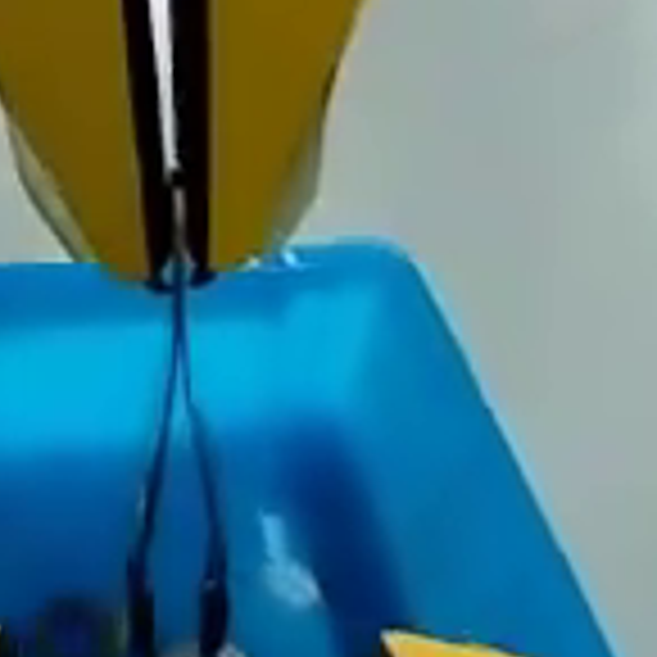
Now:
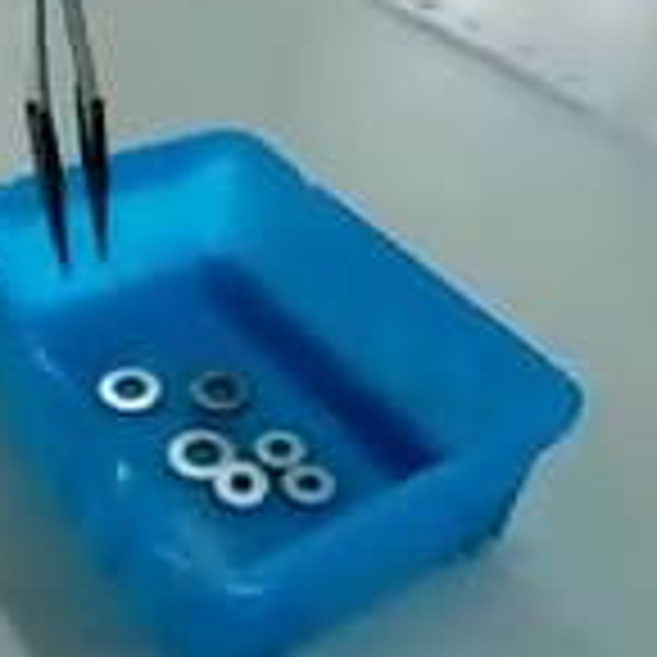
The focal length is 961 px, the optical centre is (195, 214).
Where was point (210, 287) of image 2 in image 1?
[297, 476]
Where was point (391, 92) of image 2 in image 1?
out of view
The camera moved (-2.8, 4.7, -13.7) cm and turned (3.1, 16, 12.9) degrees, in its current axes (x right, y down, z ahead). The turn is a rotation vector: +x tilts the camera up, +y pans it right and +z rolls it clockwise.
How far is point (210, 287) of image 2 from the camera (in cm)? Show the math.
Match in image 1: (297, 476)
Lens distortion: too large to triangulate
Depth by eye ≈ 34.7 cm
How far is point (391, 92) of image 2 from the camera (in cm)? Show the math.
Match in image 1: out of view, so can't triangulate
Depth by eye ≈ 50.5 cm
